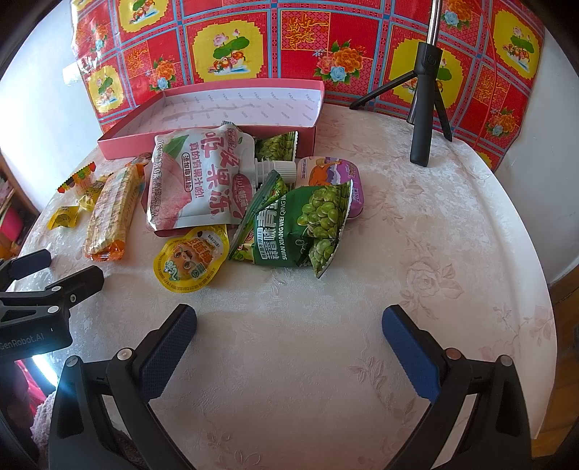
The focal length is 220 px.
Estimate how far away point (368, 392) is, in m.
0.088
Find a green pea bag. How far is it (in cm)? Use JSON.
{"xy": [298, 229], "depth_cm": 11.0}
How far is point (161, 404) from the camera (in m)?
0.079
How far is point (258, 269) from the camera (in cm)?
12.7
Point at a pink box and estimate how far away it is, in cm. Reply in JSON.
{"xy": [264, 106], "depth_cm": 26.0}
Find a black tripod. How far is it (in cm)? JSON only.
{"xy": [427, 95], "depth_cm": 17.2}
